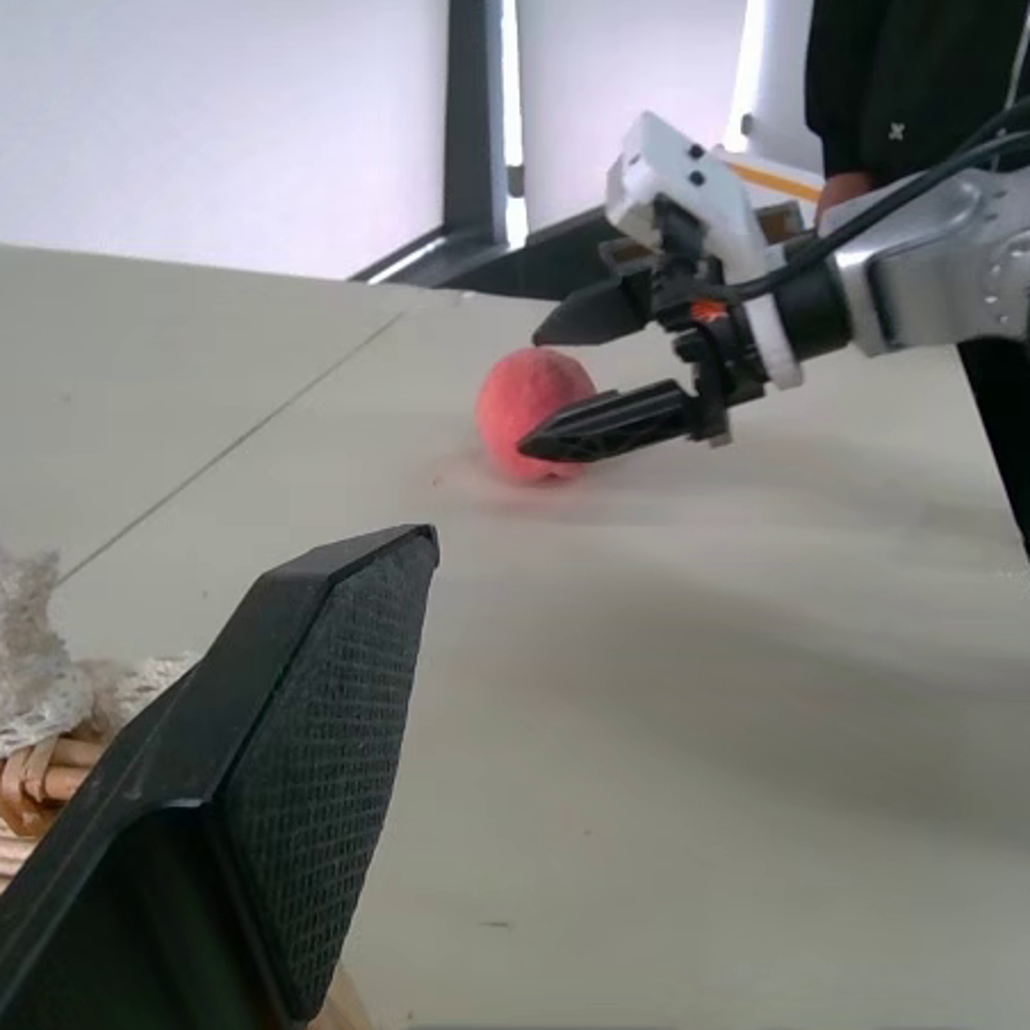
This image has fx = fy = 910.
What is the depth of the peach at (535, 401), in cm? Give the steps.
True span ≈ 6.2 cm
Endpoints: (519, 481), (546, 349)
Span in pixels = √((546 − 519)² + (481 − 349)²) = 135 px
Depth = focal length × true span / span in pixels = 910 × 6.2 / 135 = 41.8 cm
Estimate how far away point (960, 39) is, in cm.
85.6
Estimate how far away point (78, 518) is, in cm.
38.5
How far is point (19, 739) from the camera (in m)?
0.137
